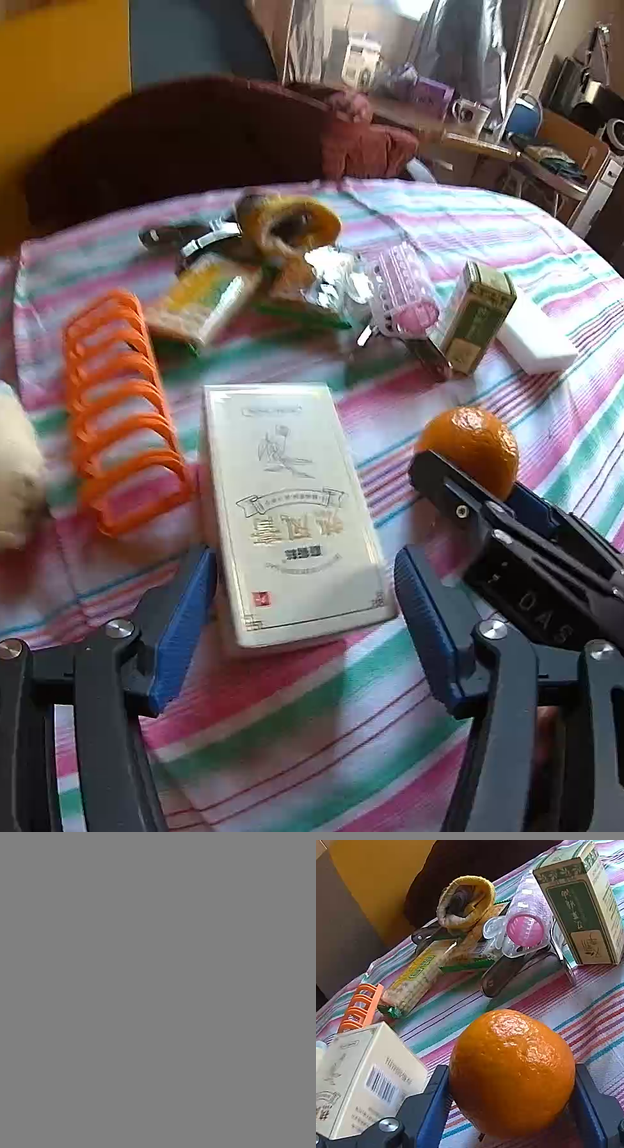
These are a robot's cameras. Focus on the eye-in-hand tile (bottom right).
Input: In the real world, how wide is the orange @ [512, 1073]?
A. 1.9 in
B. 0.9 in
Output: A. 1.9 in
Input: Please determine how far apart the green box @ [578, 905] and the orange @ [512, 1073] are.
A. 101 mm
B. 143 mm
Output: A. 101 mm
